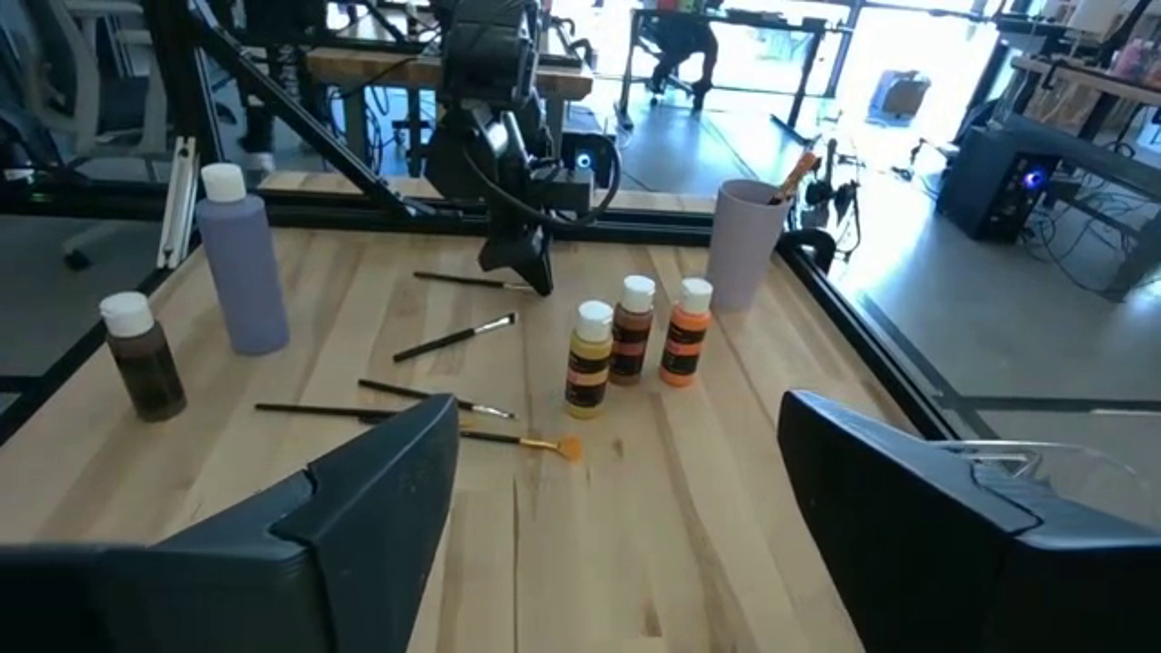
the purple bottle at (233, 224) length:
16.7 centimeters
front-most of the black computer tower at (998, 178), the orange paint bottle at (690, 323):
the orange paint bottle
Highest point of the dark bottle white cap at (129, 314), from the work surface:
9.9 centimeters
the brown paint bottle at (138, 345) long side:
10.2 centimeters
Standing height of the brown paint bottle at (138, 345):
9.7 centimeters
